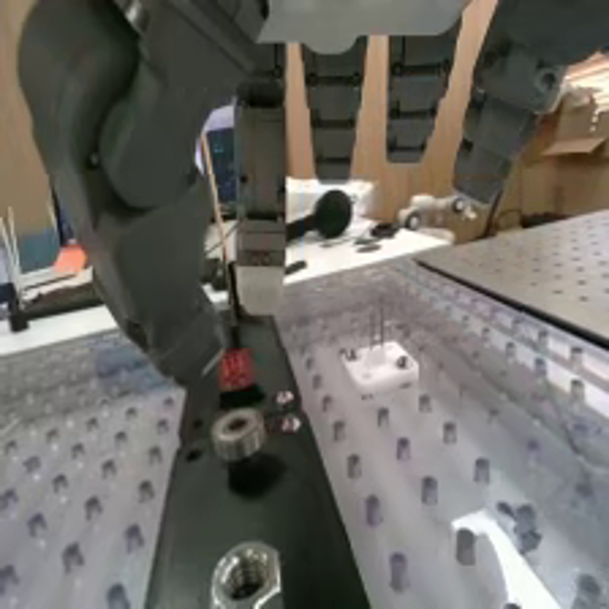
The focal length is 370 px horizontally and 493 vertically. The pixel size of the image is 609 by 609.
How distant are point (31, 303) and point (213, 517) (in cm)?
104.9

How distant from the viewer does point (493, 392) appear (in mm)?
199

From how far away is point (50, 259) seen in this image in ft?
7.394

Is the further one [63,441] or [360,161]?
[360,161]

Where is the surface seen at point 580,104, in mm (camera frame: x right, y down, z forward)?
(1856, -1021, 2521)

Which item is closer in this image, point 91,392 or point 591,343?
point 591,343

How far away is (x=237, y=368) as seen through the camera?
0.713 feet

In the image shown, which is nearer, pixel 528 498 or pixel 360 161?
pixel 528 498

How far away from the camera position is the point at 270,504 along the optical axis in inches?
5.80

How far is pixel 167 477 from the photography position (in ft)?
0.609

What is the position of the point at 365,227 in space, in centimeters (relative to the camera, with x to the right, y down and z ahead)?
(16.9, -16.9, 109.8)

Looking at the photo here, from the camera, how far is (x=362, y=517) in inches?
5.73

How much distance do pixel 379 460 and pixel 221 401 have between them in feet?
0.318

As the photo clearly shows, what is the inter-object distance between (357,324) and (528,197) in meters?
3.276

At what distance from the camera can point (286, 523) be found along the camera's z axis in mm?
138

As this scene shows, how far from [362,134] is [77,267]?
2.057 metres

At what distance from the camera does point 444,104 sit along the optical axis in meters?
2.756

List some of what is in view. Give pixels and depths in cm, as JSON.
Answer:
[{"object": "black plate", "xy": [305, 531], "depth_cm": 13.4}, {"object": "bearing", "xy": [240, 441], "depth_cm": 15.7}, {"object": "glossy hex nut", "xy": [248, 577], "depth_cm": 10.5}]
